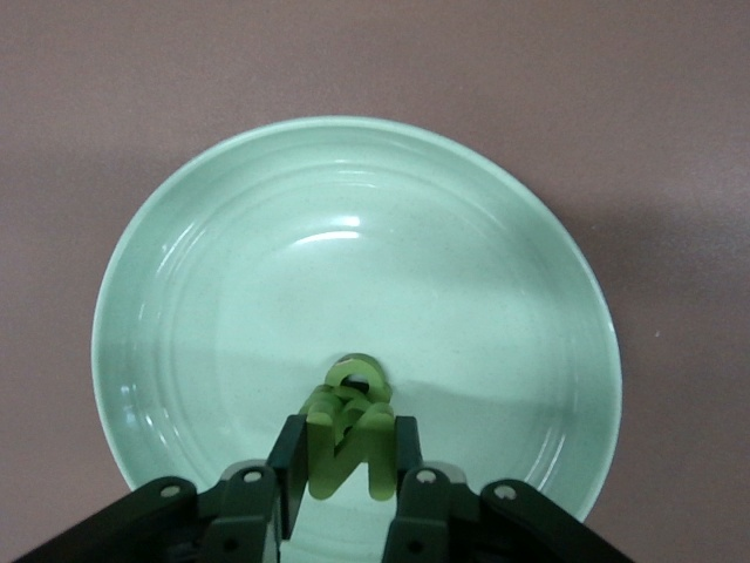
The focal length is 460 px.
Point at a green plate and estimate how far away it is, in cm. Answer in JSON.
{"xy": [313, 241], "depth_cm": 18.2}
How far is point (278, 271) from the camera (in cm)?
18.7
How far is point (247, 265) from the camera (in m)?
0.19
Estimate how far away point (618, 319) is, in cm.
17.5
